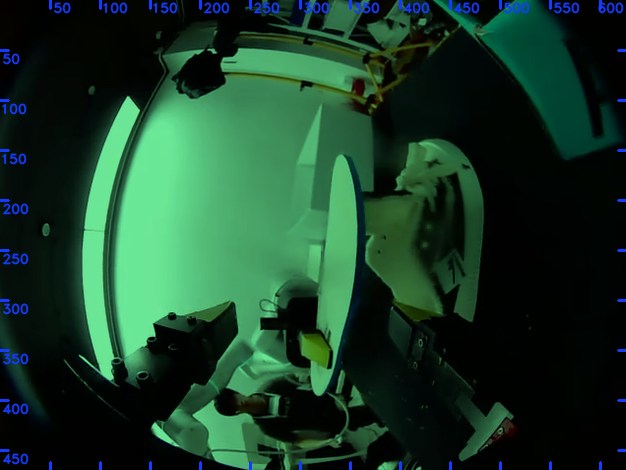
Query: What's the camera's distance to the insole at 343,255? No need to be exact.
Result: 0.15 m.
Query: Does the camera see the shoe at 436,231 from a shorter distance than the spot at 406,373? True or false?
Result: True.
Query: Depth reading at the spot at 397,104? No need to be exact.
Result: 0.36 m.
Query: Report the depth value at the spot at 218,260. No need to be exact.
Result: 1.54 m.
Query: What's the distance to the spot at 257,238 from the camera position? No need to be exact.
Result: 1.61 m.
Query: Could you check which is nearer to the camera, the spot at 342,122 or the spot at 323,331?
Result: The spot at 323,331.
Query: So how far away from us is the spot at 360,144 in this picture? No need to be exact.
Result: 0.46 m.
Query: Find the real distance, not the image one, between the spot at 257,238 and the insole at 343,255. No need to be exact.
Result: 1.53 m.
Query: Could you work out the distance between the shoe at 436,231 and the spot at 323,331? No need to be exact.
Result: 0.15 m.
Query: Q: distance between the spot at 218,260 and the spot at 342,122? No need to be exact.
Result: 1.45 m.
